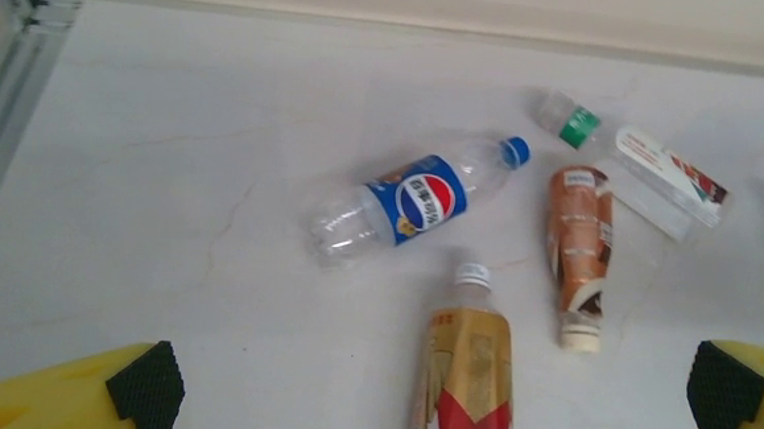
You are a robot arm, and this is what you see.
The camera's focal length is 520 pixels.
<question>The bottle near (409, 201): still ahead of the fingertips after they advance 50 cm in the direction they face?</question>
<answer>No</answer>
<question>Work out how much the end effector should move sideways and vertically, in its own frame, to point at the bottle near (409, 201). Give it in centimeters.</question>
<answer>1.5 cm to the left; 13.9 cm down</answer>
